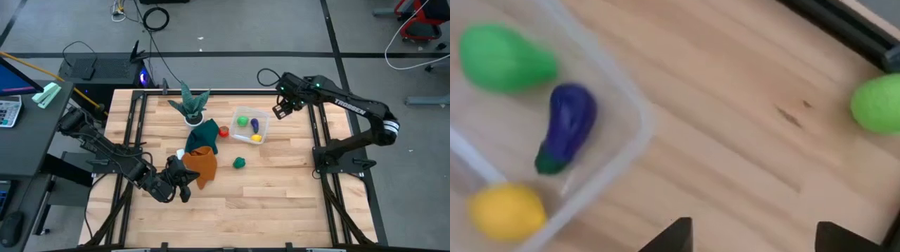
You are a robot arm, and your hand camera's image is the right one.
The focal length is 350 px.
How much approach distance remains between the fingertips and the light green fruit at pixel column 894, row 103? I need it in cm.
Approx. 18.7 centimetres
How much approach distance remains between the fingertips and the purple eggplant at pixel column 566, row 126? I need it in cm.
Approx. 15.6 centimetres
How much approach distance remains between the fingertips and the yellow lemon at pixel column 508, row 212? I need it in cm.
Approx. 12.4 centimetres
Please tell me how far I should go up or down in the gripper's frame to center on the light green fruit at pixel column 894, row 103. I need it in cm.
1.5 centimetres up
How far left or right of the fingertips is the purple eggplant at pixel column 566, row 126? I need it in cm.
12.6 centimetres left
